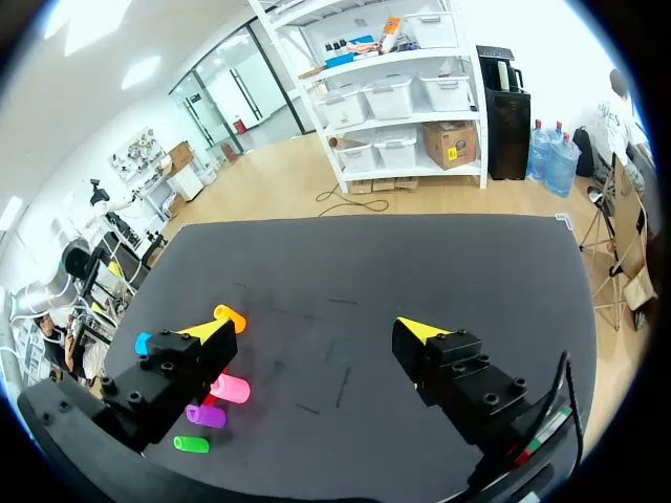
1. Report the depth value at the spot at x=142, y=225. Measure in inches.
115.8 inches
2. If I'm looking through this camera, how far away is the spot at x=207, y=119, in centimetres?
331.1 centimetres
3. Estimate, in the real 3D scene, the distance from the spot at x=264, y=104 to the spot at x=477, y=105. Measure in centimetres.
315.3 centimetres
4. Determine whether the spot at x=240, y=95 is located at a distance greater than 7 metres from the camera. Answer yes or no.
no
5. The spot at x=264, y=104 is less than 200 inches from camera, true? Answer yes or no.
yes
